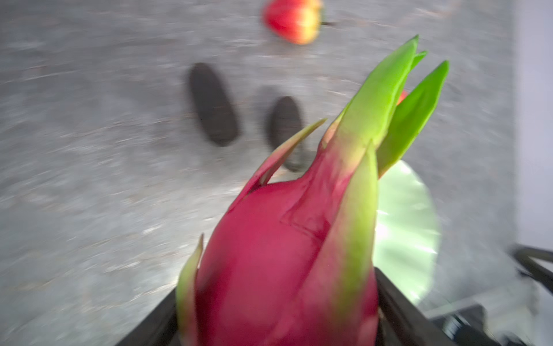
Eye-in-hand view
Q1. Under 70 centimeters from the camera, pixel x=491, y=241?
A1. Yes.

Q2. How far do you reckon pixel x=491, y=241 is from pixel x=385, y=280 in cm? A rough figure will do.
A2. The distance is about 59 centimeters.

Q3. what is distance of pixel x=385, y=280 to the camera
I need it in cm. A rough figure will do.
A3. Around 8 centimeters.

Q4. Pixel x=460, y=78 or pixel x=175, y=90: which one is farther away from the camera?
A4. Pixel x=460, y=78 is further away.

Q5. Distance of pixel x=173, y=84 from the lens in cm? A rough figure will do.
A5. It's roughly 24 centimeters from the lens.

